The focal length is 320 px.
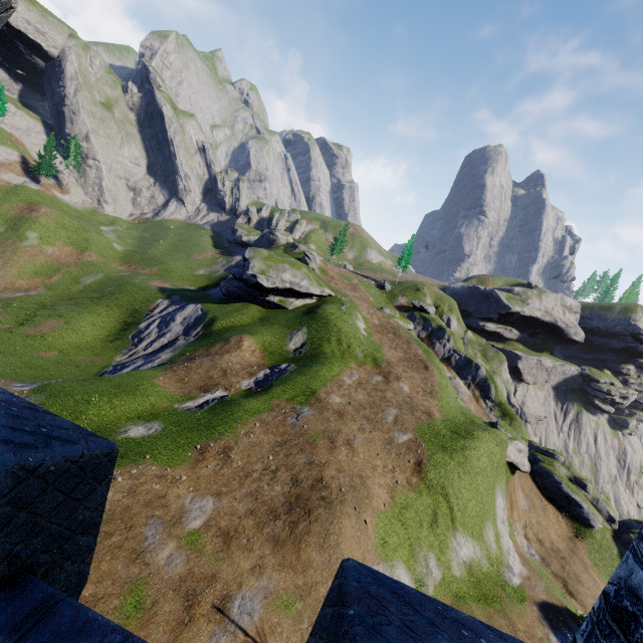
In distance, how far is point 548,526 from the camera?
1193 inches

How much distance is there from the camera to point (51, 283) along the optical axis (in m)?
48.4

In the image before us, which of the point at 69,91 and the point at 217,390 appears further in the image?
the point at 69,91

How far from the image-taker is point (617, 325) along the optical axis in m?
65.2

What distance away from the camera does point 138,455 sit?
1869cm

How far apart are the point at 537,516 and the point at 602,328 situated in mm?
54809

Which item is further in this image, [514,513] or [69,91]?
[69,91]

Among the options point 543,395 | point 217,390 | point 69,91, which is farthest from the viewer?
point 69,91

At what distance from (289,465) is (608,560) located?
106ft

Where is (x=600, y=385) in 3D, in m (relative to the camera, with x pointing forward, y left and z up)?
(64.19, -55.66, -12.74)

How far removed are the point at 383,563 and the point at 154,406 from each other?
1851cm

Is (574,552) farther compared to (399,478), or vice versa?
(574,552)

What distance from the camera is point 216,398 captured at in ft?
86.5

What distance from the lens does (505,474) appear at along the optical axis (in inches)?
1138

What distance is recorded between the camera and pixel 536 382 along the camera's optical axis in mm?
64750

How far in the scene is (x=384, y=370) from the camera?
112ft

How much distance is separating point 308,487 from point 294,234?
63488 mm

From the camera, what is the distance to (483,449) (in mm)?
26109

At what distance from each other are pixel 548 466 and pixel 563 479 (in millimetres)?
1589

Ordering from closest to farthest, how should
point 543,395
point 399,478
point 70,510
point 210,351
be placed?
point 70,510 → point 399,478 → point 210,351 → point 543,395

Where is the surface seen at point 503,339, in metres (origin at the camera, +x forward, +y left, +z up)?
(67.19, -38.11, -3.67)

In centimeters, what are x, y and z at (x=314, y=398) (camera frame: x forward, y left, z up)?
(2666, 54, -637)

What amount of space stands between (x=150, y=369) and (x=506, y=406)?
1646 inches
